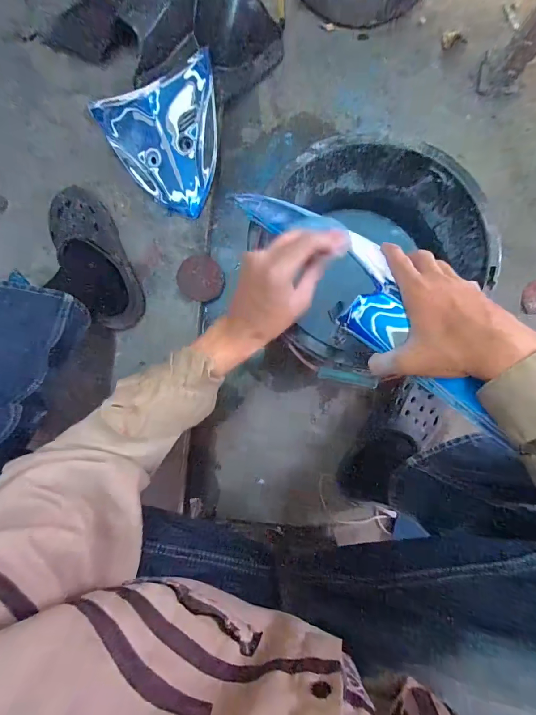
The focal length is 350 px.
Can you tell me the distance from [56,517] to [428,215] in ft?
2.009

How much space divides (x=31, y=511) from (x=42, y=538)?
0.022 metres

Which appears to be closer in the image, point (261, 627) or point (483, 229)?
point (261, 627)

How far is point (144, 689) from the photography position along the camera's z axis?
0.201 metres

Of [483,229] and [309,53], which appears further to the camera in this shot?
[309,53]

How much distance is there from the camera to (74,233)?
2.132 ft

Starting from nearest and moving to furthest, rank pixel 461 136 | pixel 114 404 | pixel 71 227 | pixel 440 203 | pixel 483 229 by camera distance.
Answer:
pixel 114 404, pixel 483 229, pixel 440 203, pixel 71 227, pixel 461 136

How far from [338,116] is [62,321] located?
28.25 inches

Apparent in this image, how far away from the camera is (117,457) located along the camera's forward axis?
328mm

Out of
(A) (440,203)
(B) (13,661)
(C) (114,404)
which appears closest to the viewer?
(B) (13,661)

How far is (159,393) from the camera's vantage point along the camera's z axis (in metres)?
0.351

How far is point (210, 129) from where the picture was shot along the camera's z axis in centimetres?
72.2

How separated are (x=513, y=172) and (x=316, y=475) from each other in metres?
0.757

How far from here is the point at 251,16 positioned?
75.2 centimetres

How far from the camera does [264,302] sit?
336 millimetres

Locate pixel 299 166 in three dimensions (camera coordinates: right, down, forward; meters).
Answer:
(0.044, -0.268, 0.498)

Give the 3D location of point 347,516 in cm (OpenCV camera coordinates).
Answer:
(15.1, 30.2, 67.4)

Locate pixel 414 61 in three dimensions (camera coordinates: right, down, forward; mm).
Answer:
(326, -662, 794)

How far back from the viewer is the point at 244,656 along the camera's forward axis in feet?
0.801

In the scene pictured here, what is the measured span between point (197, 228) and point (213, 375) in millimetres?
479

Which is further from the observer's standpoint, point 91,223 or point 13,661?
point 91,223

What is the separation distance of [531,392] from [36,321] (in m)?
0.565

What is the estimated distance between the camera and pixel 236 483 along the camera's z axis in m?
0.702
